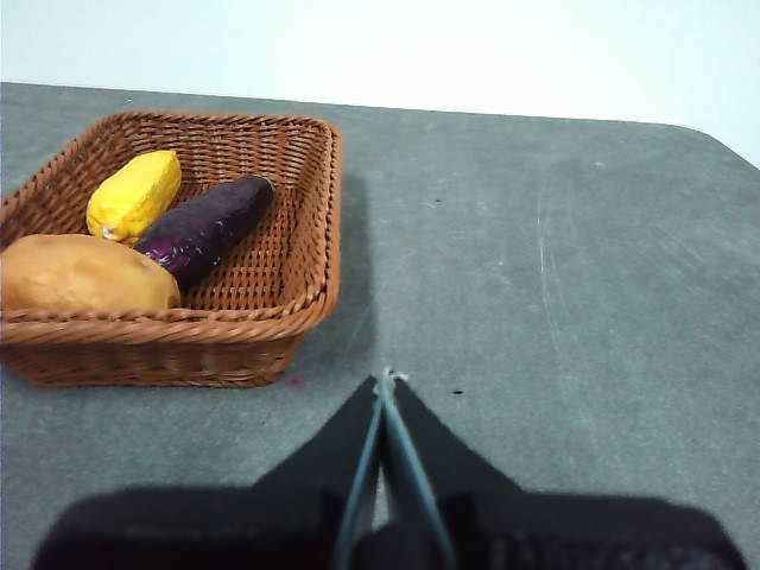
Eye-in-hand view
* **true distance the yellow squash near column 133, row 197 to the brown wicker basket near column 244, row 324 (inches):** 7
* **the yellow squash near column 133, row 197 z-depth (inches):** 14
